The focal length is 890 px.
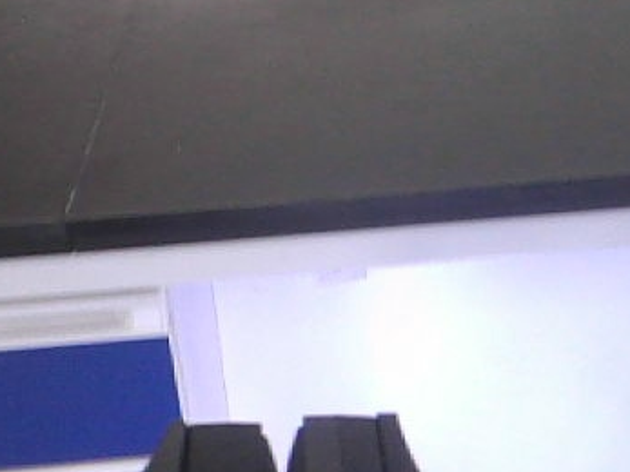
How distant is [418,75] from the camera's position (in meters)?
0.674

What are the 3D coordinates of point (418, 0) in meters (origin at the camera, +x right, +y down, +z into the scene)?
(0.094, -0.216, 0.834)

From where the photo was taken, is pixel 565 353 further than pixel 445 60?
Yes

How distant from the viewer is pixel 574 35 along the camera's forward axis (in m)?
0.727

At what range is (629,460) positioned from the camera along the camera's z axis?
3.767ft

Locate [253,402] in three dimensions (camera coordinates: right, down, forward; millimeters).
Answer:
(-74, 198, 1059)

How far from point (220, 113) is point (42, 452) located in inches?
10.76

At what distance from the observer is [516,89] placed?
0.640 metres

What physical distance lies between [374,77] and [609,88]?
0.539ft

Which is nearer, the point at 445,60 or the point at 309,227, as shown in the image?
the point at 309,227

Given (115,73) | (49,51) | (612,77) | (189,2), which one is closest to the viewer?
(612,77)

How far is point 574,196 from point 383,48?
0.848 feet

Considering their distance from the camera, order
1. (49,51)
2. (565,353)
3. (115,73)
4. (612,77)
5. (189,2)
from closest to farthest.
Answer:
1. (612,77)
2. (115,73)
3. (49,51)
4. (189,2)
5. (565,353)

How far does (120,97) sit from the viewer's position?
2.213 feet

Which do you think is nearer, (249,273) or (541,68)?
(249,273)

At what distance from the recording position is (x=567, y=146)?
22.10 inches

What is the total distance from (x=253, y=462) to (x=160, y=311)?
0.480m

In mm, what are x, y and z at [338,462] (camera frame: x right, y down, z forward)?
(3, 27, 105)

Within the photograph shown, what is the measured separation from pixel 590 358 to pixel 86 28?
0.670 m

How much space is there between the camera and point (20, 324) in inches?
22.52

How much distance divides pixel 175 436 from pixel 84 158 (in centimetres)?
50.1

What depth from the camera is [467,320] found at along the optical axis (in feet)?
3.333

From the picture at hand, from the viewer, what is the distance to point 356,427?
0.112 m
